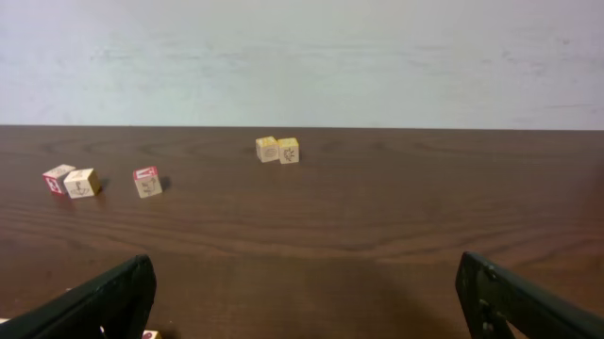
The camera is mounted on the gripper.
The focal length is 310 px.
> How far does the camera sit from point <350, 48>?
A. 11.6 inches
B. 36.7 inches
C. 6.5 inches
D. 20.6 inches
D. 20.6 inches
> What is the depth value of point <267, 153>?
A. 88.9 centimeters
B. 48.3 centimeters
B. 48.3 centimeters
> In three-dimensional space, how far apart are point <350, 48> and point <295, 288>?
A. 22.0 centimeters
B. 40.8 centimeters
B. 40.8 centimeters
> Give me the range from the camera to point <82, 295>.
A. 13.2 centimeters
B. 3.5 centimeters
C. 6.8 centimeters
C. 6.8 centimeters
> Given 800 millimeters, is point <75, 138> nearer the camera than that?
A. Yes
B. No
A. Yes
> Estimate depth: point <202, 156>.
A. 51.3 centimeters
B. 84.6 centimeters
A. 51.3 centimeters
